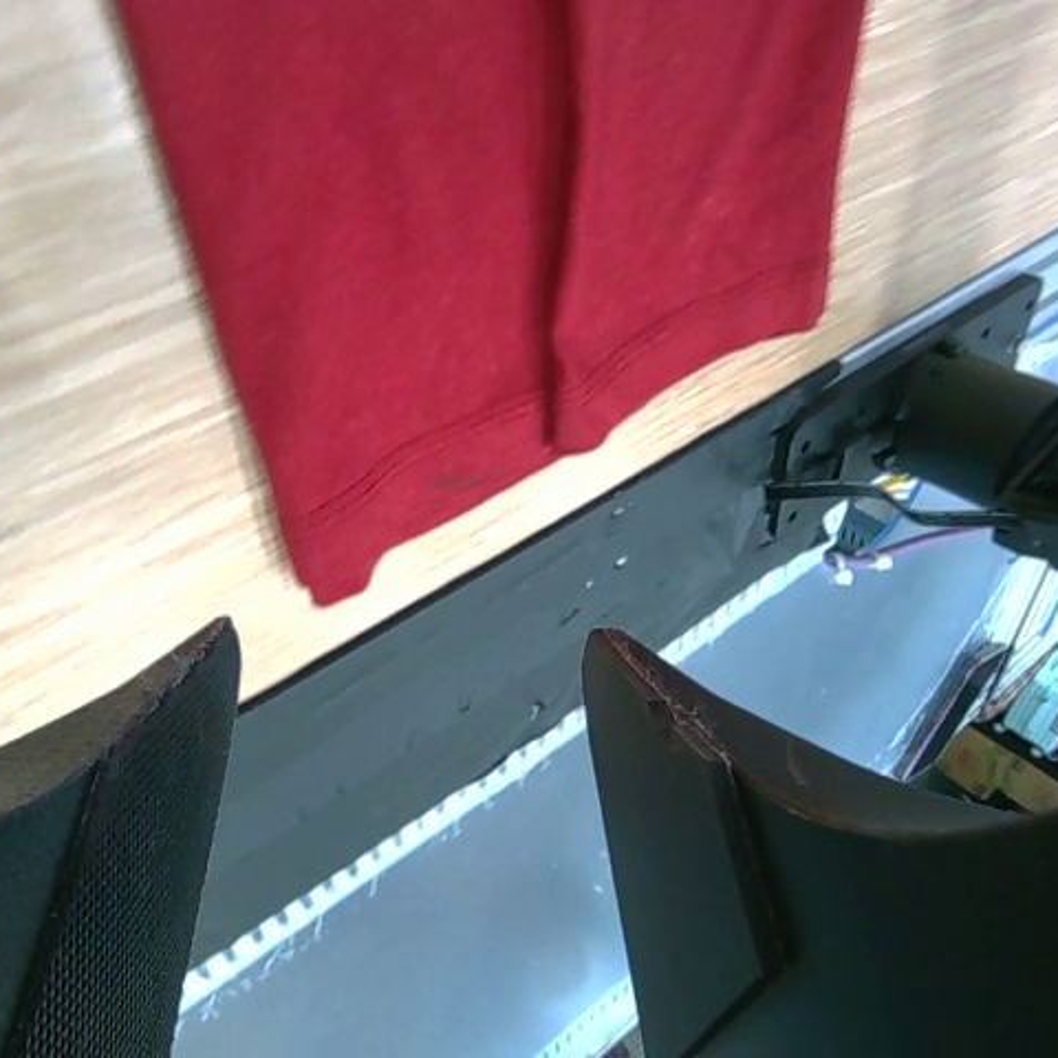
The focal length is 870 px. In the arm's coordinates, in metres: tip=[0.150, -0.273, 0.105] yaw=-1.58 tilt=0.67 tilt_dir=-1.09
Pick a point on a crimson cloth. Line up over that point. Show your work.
Crimson cloth: pixel (481, 221)
Where the gripper would land: (195, 433)
Gap right in the image ≈ 0.083 m
Gap up in the image ≈ 0.042 m
Image right, in the arm's axes = (cos(yaw), sin(yaw)) = (cos(-1.58), sin(-1.58)) = (-0.009, -1.000)
Image up, in the arm's axes = (-sin(yaw), cos(yaw)) = (1.000, -0.009)
Move = gap right × image right + gap up × image up = 0.083 × (-0.009, -1.000) + 0.042 × (1.000, -0.009) = (0.041, -0.083) m
New position = tip + move = (0.150, -0.273) + (0.041, -0.083) = (0.191, -0.356) m
Distance to move = √(0.041² + (-0.083)²) = 0.093 m
Lined up before the move (within 0.02 m)? 0.093 ≥ 0.02, so no
